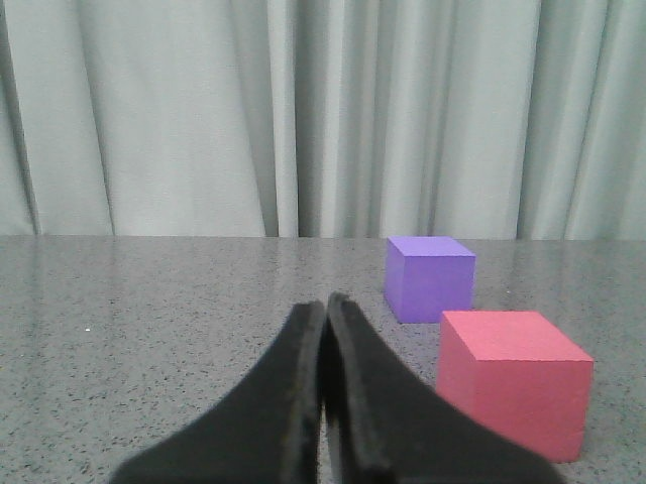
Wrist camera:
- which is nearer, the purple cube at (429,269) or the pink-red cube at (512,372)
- the pink-red cube
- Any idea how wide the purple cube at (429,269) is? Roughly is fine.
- 8 centimetres
